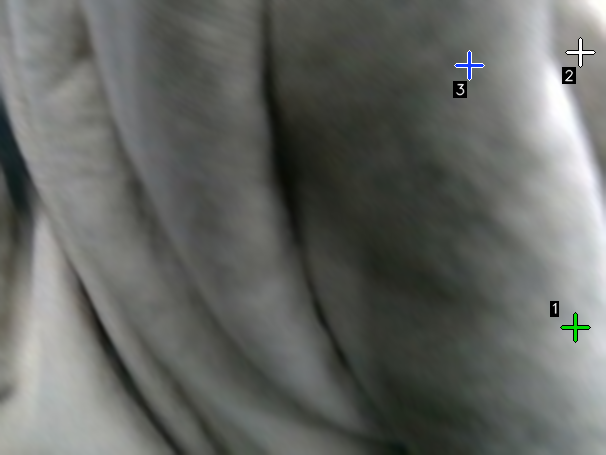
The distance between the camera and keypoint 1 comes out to 0.056 m.
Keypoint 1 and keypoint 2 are 0.026 m apart.
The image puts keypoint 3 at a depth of 0.050 m.
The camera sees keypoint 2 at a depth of 0.058 m.
